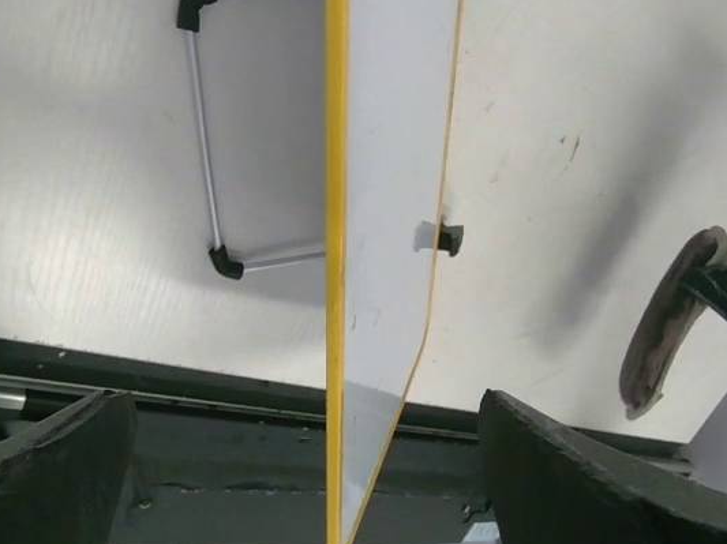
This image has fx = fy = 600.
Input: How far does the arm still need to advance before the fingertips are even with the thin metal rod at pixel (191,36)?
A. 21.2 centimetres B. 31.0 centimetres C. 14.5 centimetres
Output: A
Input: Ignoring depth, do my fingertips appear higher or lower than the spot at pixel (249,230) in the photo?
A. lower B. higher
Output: A
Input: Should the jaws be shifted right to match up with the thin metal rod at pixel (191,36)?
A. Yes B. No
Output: B
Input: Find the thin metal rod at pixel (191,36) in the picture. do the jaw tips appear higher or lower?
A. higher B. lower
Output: B
